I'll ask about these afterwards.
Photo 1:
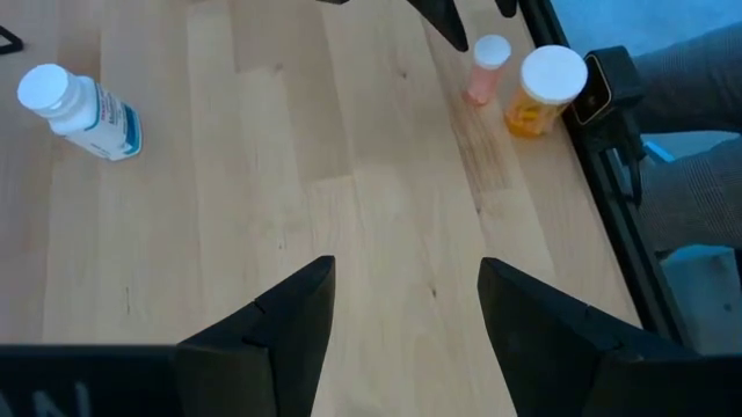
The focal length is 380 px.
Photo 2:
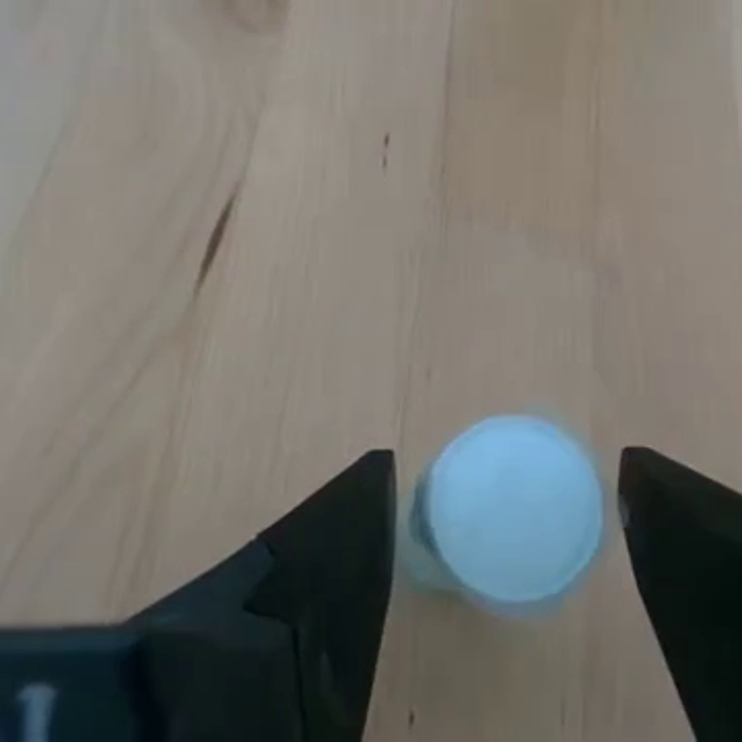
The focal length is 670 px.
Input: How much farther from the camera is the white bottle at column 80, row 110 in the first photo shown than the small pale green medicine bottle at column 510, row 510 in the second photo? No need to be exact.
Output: 20 centimeters
